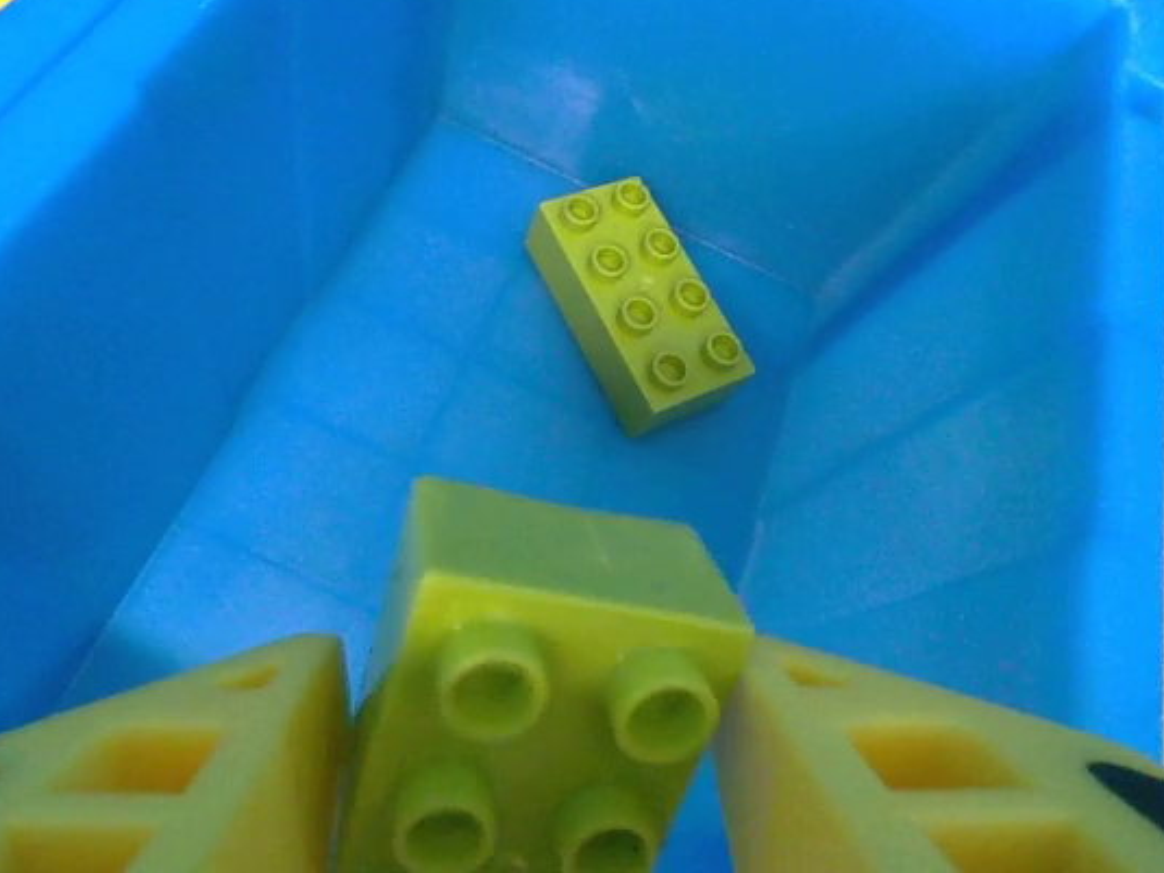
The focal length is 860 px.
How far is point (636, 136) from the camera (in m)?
0.225
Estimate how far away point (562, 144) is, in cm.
23.9
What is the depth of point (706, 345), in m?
0.212
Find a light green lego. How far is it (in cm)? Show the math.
Position in the image: (653, 334)
Edges: (578, 191), (695, 410)
Size in pixels = √((695 - 578)² + (410 - 191)²) = 248 px
Physical size ≈ 6.4 cm
Depth = focal length × physical size / size in pixels = 860 × 6.4 / 248 = 22.2 cm
